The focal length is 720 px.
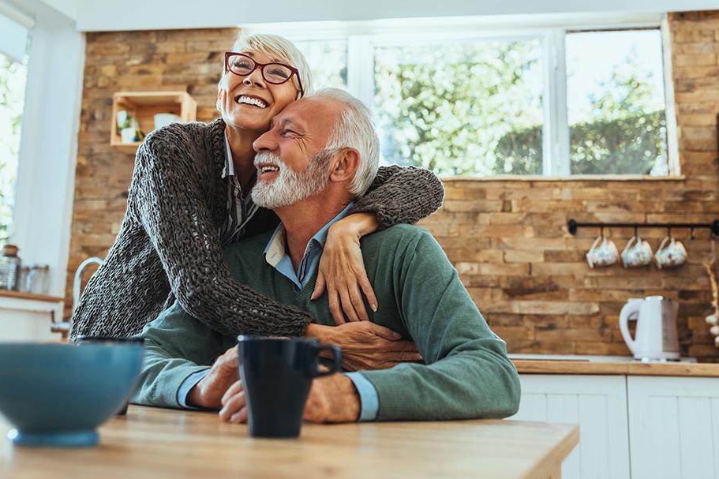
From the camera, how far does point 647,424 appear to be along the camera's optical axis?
99.1 inches

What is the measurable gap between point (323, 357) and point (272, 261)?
10.3 inches

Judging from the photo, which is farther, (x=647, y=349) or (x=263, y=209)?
(x=647, y=349)

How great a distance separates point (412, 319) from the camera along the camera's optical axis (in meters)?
1.20

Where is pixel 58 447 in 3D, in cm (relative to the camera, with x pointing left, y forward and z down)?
(24, 56, 16)

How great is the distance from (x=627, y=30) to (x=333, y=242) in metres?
3.00

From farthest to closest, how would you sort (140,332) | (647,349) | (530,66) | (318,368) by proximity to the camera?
1. (530,66)
2. (647,349)
3. (140,332)
4. (318,368)

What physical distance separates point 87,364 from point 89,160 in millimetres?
3585

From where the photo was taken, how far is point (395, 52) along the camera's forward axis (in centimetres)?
385

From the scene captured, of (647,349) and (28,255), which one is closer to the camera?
(647,349)

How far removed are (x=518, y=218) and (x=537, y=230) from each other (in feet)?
0.35

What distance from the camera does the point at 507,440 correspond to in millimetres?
693

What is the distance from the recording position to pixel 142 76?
153 inches

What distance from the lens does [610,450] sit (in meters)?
2.51

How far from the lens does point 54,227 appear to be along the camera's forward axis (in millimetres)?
3760

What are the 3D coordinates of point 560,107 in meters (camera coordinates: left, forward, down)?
(-1.02, 3.63, -0.67)

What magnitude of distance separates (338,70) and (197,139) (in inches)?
99.8

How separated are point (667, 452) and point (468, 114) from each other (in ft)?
6.27

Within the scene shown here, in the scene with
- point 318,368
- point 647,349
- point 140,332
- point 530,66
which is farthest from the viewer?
point 530,66

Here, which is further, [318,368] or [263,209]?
[263,209]

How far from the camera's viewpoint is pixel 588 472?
2.50 meters

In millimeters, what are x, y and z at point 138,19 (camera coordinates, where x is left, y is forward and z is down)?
(1205, 3886, -1200)

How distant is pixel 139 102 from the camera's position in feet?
12.4
